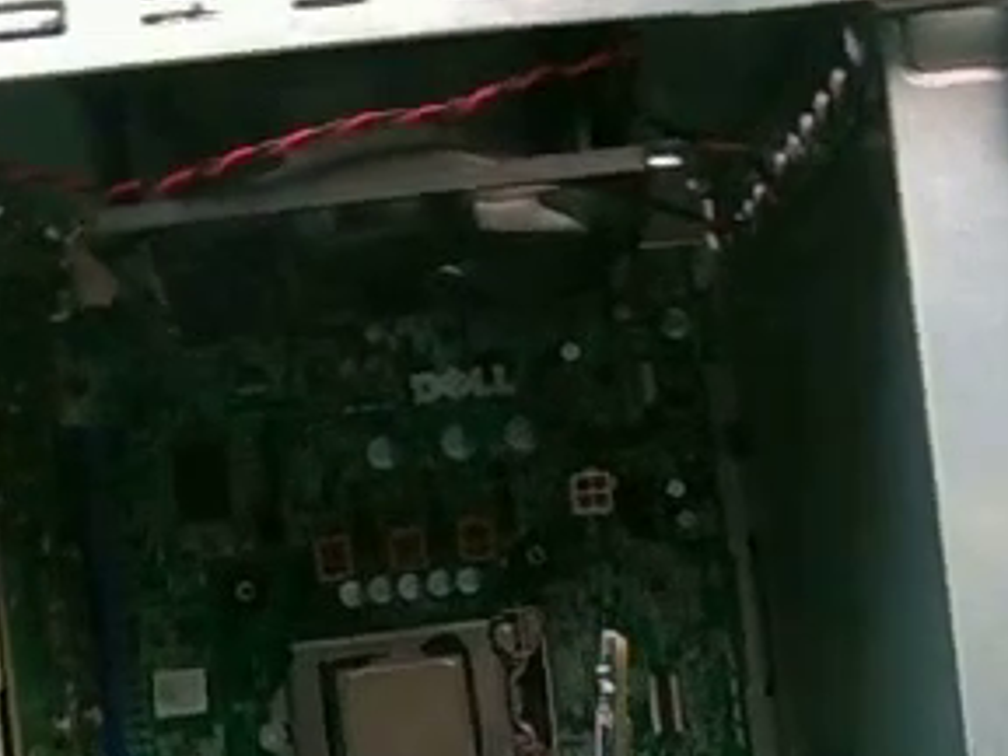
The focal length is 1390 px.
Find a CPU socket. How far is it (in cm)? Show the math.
Position in the image: (428, 722)
Opposite edges: (289, 742), (552, 706)
Size in the image = √((552 − 289)² + (742 − 706)²) = 265 px
Real size ≈ 6.7 cm
Distance from the camera = focal length × real size / size in the image = 1390 × 6.7 / 265 = 35.1 cm
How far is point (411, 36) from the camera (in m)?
0.20
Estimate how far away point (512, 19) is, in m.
0.20
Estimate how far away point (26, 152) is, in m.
0.22
